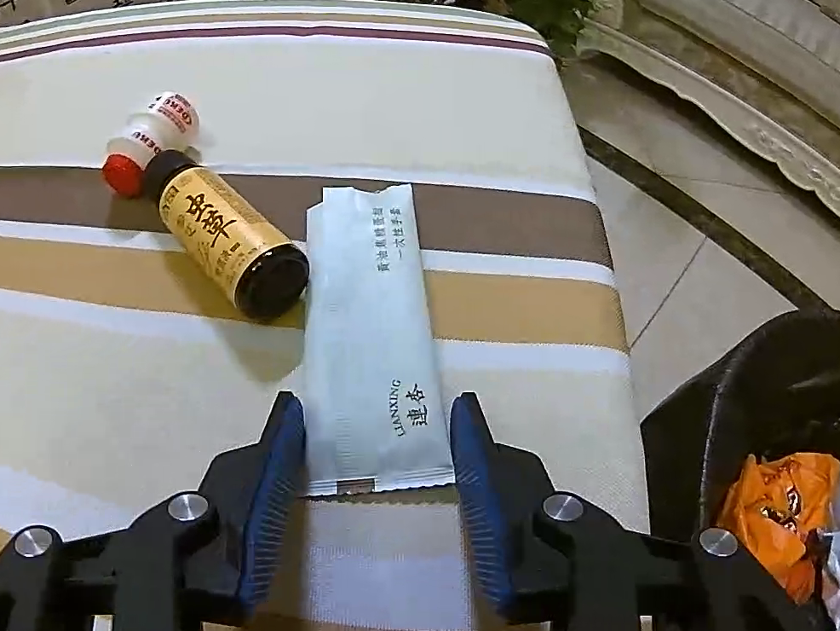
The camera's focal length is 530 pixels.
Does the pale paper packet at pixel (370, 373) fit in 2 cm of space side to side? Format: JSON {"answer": false}
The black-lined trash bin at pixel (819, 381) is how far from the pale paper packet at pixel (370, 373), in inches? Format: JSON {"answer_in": 12.9}
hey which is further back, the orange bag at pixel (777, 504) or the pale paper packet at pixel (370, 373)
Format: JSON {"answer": "orange bag"}
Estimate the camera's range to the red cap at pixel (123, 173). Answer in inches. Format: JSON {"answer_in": 6.5}
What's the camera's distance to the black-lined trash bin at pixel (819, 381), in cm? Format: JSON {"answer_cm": 25.6}
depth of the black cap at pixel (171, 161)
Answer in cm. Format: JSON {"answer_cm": 16.3}
